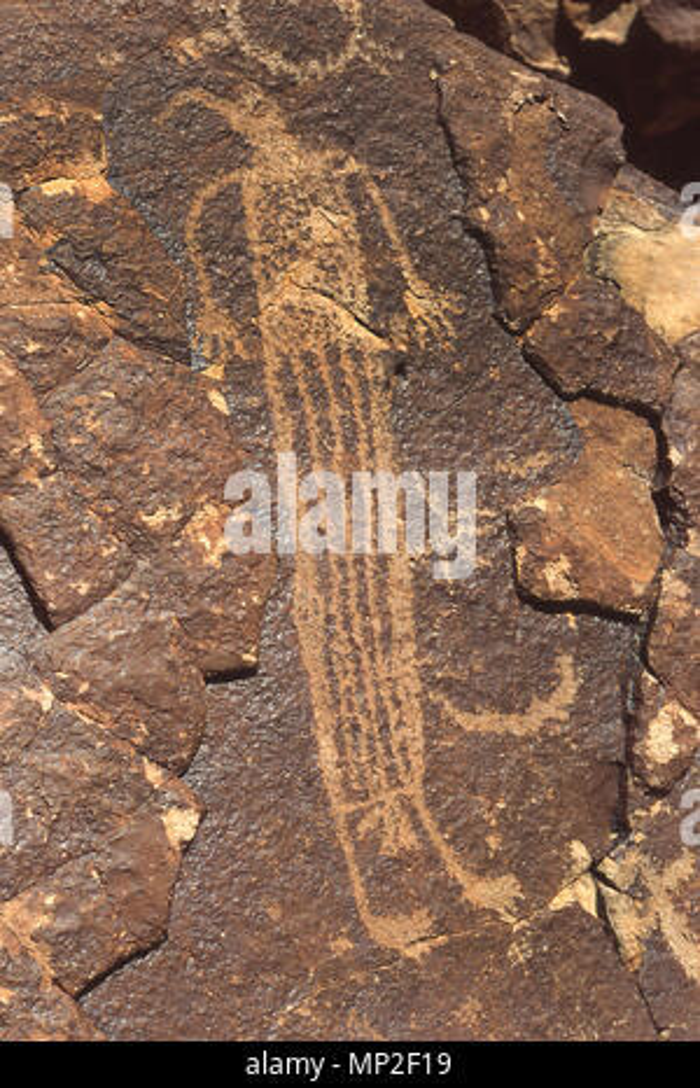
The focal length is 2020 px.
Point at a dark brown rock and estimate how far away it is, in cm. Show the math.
Pixel: (596, 519)
Edges: (575, 601), (621, 414)
Size in the image = √((621 - 575)² + (601 - 414)²) = 193 px
Real size ≈ 13.0 cm
Distance from the camera = focal length · real size / size in the image = 2020 · 13.0 / 193 = 136.1 cm
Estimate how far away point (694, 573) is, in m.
1.374
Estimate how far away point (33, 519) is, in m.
1.271
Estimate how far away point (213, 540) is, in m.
1.303
